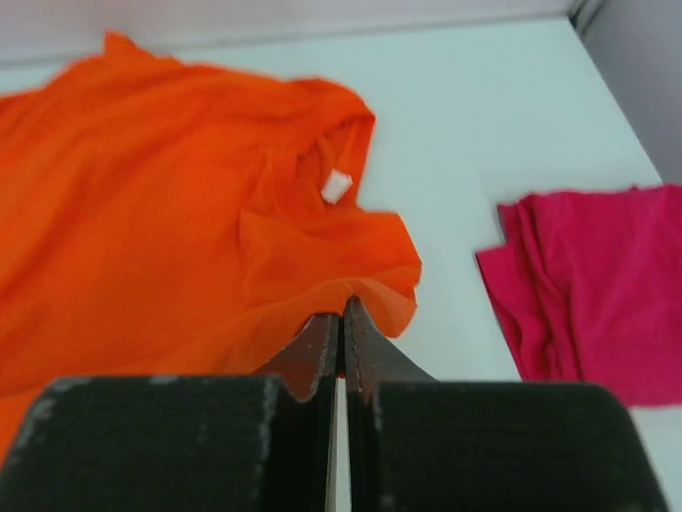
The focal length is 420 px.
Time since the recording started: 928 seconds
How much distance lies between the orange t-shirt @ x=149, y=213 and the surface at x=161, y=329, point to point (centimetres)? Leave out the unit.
10.0
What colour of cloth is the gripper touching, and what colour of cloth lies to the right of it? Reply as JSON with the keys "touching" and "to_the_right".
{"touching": "orange", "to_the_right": "magenta"}
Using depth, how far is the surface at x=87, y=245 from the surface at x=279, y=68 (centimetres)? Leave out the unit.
26.6
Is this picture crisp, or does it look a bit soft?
A bit soft and blurry
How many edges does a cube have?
12 edges
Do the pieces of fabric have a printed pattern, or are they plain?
The visible fabric is plain, with no printed pattern.
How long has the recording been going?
928 seconds
